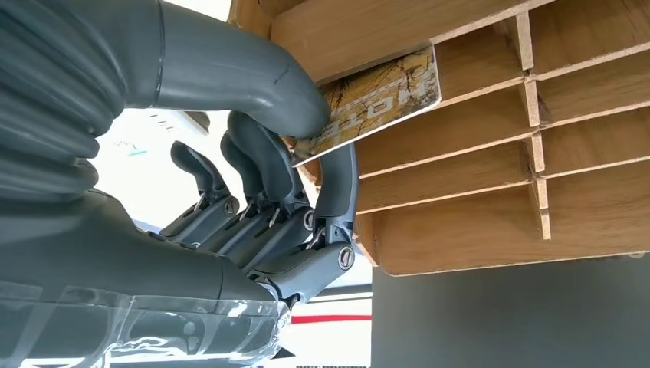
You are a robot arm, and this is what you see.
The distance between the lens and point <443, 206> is 20.3 cm.
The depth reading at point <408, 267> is 19.9 cm.
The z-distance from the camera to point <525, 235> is 17.6 cm.
